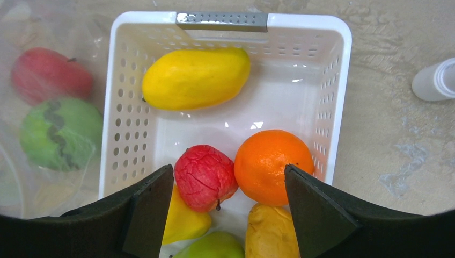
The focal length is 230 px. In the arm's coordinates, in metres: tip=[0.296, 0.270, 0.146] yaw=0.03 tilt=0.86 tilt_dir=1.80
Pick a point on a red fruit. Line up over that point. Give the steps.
Red fruit: at (207, 185)
Spot straight below the gripper: (246, 162)
Gap right in the picture ≈ -0.038 m
Gap up in the picture ≈ -0.022 m
Picture right, in the arm's axes = (cos(yaw), sin(yaw)) = (cos(0.03), sin(0.03)) = (1.000, 0.030)
Picture up, in the arm's axes = (-sin(yaw), cos(yaw)) = (-0.030, 1.000)
Move = gap right * picture right + gap up * picture up = -0.038 * (1.000, 0.030) + (-0.022) * (-0.030, 1.000) = (-0.037, -0.023) m
Target = tip + move = (0.296, 0.270) + (-0.037, -0.023) = (0.259, 0.247) m
Distance to move = sqrt((-0.037)^2 + (-0.023)^2) = 0.044 m
Lined up already (within 0.02 m)? 0.044 >= 0.02, so no
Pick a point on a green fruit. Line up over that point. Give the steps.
Green fruit: at (62, 123)
Spot straight below the gripper: (246, 162)
Gap right in the picture ≈ -0.180 m
Gap up in the picture ≈ 0.037 m
Picture right, in the arm's axes = (cos(yaw), sin(yaw)) = (cos(0.03), sin(0.03)) = (1.000, 0.030)
Picture up, in the arm's axes = (-sin(yaw), cos(yaw)) = (-0.030, 1.000)
Move = gap right * picture right + gap up * picture up = -0.180 * (1.000, 0.030) + 0.037 * (-0.030, 1.000) = (-0.181, 0.032) m
Target = tip + move = (0.296, 0.270) + (-0.181, 0.032) = (0.115, 0.302) m
Distance to move = sqrt((-0.181)^2 + 0.032^2) = 0.184 m
Lined up already (within 0.02 m)? 0.184 >= 0.02, so no
